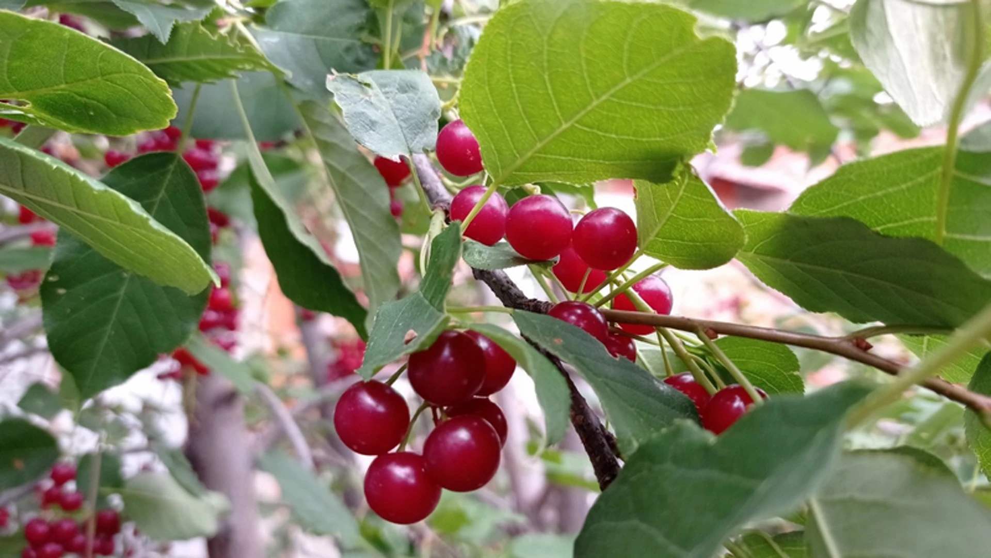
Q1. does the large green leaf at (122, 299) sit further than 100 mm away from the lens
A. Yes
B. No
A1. A

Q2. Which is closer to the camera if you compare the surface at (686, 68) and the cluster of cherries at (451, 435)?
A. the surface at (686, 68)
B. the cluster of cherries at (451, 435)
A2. A

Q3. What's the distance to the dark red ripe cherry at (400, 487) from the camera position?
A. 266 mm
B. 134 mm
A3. B

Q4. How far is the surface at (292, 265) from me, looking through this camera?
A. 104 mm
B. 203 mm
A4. B

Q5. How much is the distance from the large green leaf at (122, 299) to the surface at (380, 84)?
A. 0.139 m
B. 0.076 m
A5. B

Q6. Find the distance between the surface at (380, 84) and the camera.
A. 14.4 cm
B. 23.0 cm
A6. A

